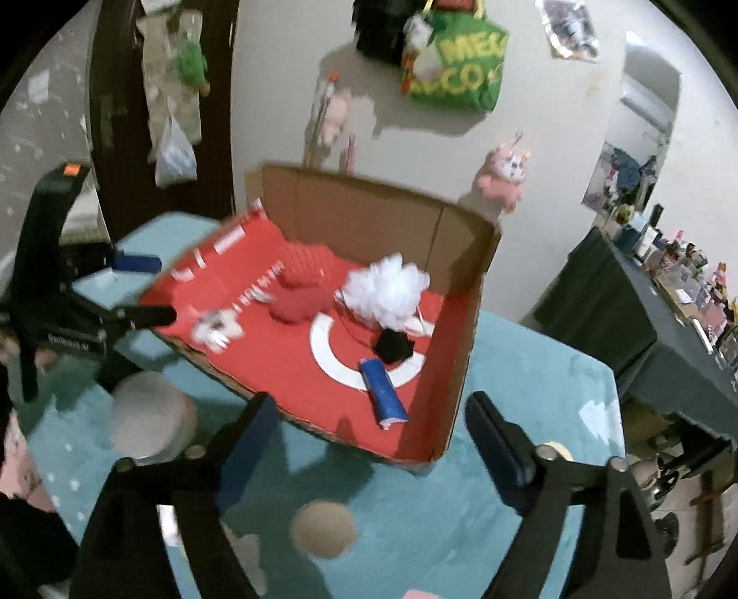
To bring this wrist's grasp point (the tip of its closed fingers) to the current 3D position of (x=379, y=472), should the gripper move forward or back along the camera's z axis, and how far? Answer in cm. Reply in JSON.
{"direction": "forward", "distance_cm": 9.9}

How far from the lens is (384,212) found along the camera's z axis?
1.159ft

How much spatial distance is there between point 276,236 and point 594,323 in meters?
0.923

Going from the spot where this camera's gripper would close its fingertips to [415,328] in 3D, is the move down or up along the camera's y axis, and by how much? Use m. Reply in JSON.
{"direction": "up", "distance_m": 0.025}

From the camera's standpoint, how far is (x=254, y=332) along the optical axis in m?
0.310

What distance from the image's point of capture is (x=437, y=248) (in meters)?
0.356

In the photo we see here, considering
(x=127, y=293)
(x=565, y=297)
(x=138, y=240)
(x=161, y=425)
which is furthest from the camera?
(x=565, y=297)

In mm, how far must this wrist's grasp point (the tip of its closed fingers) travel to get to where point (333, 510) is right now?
79

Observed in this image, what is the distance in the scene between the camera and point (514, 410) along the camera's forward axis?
285 mm

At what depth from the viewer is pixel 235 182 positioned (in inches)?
55.19

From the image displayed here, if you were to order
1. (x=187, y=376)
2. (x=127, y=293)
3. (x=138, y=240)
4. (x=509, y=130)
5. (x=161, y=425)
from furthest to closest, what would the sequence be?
(x=509, y=130) > (x=138, y=240) > (x=127, y=293) > (x=187, y=376) > (x=161, y=425)

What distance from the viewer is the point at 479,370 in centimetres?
32.0

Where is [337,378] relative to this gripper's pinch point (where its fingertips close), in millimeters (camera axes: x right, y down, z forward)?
(-34, 24, 157)

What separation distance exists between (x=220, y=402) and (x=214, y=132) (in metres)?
1.501

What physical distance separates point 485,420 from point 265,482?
20.4 centimetres

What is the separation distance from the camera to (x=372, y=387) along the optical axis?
0.271 metres

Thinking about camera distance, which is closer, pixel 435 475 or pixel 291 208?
pixel 435 475

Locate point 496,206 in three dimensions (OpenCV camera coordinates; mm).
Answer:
(509, -457, 996)

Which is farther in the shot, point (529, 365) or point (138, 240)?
point (138, 240)

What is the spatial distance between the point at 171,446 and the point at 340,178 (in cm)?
35.1

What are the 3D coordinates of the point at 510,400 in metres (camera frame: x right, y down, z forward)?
(0.165, 0.095, 0.295)

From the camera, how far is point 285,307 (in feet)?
1.013

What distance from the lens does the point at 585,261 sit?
2.776 ft

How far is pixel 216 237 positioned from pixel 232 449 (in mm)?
361

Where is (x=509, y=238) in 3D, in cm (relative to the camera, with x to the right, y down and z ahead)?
(59.0, -34.3, 105.4)

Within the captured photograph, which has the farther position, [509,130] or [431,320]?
[509,130]

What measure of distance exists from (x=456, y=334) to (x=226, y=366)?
0.863 ft
